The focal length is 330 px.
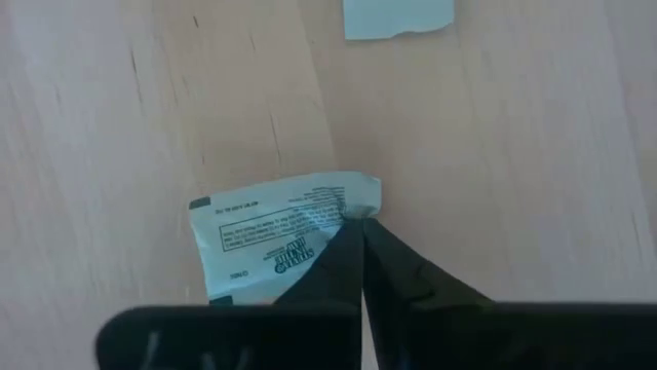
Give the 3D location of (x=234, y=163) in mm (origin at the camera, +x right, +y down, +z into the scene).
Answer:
(-29, -6, 106)

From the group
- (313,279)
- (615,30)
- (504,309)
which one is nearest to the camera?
(504,309)

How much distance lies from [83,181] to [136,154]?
2.0 cm

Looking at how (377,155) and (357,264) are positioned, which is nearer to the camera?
(357,264)

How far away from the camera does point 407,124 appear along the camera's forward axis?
4.05 inches

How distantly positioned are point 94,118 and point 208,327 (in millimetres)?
103

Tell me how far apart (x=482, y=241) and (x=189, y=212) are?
9.2cm

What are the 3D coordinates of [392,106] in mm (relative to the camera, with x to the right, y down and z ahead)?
(20, -24, 103)

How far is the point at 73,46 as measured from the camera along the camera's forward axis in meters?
0.107

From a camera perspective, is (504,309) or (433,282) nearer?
(504,309)

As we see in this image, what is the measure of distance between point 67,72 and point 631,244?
0.186 meters

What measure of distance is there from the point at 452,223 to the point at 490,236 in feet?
0.041

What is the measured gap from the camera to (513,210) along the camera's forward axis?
0.338 ft

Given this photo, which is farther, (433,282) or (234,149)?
(234,149)

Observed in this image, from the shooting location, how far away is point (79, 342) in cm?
11.4

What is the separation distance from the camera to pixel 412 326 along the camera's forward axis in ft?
0.200

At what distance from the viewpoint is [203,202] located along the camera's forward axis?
10.3 cm

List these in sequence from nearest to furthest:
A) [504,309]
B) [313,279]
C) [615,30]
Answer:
[504,309]
[313,279]
[615,30]

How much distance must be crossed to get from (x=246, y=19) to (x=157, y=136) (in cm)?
4.7

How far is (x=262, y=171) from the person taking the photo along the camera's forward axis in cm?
10.6

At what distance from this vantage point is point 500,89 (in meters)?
0.101

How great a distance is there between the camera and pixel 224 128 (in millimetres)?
106

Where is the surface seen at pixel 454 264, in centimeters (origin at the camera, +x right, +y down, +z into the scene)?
(4.0, 2.6, 10.5)
